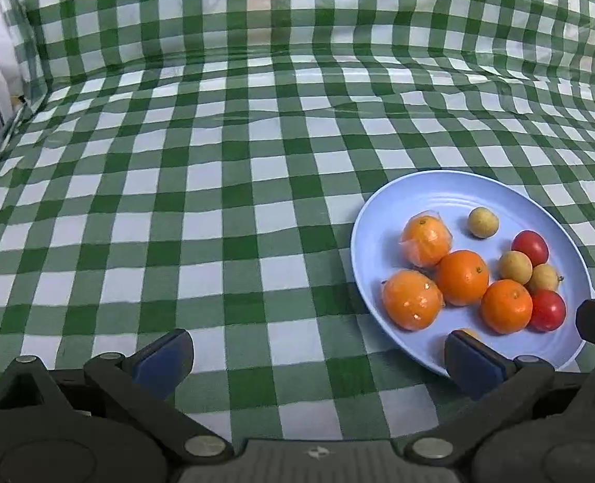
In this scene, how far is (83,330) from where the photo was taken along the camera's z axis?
0.787 ft

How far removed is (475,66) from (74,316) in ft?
2.048

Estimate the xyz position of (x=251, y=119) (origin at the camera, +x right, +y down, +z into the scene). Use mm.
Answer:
(-51, -131, 402)

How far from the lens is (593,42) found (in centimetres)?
50.1

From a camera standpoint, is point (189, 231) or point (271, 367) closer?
point (271, 367)

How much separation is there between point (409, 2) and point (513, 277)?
1.436 ft

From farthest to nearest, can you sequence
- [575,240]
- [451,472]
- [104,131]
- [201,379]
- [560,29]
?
1. [560,29]
2. [104,131]
3. [575,240]
4. [201,379]
5. [451,472]

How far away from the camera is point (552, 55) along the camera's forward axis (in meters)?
0.524

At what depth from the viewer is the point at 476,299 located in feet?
0.800

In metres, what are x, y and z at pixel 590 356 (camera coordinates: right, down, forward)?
(0.221, 0.089, 0.222)

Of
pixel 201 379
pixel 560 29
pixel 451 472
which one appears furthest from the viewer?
pixel 560 29

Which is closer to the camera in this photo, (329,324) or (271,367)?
(271,367)

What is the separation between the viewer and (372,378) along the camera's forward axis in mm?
225

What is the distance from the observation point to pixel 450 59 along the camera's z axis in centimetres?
52.8

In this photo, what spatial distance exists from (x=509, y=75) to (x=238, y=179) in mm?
493

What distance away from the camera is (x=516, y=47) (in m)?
0.525

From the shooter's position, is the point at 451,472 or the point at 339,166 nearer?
the point at 451,472

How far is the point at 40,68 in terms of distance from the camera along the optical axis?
1.342ft

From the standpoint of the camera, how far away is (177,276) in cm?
27.8

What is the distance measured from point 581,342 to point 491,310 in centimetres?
7.3

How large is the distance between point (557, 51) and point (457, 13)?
220mm

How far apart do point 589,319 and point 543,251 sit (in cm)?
14.4

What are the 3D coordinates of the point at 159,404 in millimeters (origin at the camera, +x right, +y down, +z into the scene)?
(-29, 34, 73)
